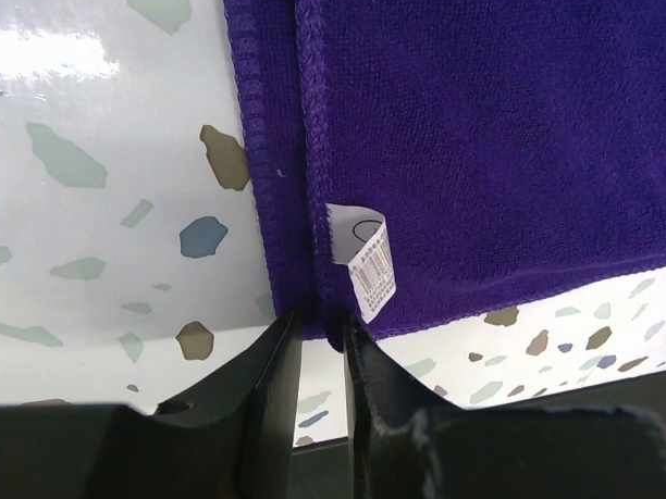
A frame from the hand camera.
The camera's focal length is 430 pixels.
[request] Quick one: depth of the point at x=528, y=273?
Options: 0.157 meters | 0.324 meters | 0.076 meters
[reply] 0.157 meters
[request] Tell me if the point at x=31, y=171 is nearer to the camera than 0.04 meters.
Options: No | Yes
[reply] No
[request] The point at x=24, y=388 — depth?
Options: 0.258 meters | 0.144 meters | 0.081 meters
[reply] 0.144 meters
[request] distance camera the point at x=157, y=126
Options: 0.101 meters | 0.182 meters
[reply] 0.101 meters
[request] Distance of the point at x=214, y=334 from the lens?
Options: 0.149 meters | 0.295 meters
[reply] 0.149 meters
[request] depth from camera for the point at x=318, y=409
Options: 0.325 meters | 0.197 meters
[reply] 0.197 meters
